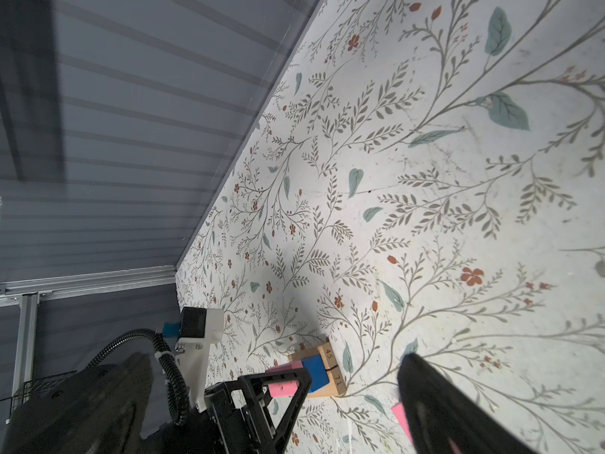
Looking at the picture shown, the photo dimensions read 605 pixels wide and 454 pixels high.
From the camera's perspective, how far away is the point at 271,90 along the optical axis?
0.42 metres

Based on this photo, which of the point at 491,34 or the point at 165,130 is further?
the point at 165,130

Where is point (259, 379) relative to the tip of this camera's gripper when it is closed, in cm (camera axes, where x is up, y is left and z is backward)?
(-8.1, 2.9, -13.6)

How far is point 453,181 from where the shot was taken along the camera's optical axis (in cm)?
21.9

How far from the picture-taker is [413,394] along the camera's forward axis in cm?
9.2

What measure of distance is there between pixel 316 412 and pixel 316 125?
1.145 feet

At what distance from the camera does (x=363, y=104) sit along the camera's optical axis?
27.8 cm

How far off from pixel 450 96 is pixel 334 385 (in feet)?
0.96

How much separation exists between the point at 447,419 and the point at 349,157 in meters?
0.25

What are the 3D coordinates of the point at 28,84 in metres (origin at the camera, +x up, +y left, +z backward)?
(0.168, 0.345, -0.279)

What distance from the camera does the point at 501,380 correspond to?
0.20 m

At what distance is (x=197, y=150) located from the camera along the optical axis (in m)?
0.48

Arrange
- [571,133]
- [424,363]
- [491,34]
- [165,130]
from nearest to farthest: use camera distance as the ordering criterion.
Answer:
[424,363], [571,133], [491,34], [165,130]

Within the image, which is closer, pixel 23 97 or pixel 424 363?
pixel 424 363

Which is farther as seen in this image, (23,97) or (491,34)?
(23,97)

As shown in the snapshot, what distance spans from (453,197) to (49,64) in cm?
46.1

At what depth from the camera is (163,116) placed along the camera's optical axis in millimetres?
392

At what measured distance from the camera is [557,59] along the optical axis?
176 mm

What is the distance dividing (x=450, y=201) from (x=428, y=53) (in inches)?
4.79

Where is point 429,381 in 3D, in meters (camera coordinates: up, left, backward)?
(-0.044, -0.038, -0.083)

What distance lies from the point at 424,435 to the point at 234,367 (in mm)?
503

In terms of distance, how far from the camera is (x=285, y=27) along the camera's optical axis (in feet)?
1.18

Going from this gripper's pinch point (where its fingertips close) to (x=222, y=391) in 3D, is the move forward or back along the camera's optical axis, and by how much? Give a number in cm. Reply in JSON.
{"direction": "forward", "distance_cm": 12.6}

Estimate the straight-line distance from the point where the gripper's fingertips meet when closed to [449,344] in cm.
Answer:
18.9

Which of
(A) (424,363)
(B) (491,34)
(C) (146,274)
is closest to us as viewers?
(A) (424,363)

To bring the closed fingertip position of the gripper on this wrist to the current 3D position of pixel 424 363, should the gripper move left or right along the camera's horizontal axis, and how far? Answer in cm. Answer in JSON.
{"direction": "right", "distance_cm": 5.1}

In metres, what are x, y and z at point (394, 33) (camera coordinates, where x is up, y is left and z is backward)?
(0.175, -0.087, -0.252)
